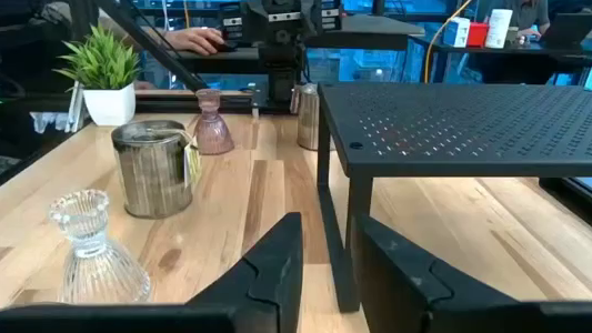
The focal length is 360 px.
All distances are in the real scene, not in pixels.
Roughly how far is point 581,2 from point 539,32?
0.473 meters

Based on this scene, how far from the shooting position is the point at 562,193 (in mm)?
469

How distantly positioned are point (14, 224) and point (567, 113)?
1.842 ft

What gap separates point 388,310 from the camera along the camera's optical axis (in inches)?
2.94

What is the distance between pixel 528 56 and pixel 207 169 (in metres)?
2.920

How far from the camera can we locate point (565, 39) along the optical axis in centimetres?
254.1

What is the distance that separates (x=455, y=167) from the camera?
22.8 centimetres

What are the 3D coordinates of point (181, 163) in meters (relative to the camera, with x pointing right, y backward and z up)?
(-0.125, -0.394, 0.003)

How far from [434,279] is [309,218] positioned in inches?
13.67

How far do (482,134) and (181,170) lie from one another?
29.7 cm

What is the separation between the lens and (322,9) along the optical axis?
0.556 meters

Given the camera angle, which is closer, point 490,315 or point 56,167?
point 490,315

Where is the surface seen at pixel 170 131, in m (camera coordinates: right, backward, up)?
(-0.138, -0.395, 0.038)

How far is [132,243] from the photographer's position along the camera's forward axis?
0.360 meters

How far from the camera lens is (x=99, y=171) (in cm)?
50.0

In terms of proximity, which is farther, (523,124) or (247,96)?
(247,96)

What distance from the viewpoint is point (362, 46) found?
1.026 meters

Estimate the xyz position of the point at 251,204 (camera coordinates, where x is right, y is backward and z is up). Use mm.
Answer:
(-53, -432, -46)

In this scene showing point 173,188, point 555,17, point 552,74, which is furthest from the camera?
point 552,74

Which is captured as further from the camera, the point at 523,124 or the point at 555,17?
the point at 555,17

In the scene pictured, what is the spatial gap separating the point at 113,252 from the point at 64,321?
275 millimetres

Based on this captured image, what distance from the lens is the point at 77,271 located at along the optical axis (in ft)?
0.853

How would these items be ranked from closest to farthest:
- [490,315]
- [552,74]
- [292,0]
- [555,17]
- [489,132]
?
[490,315]
[489,132]
[292,0]
[555,17]
[552,74]
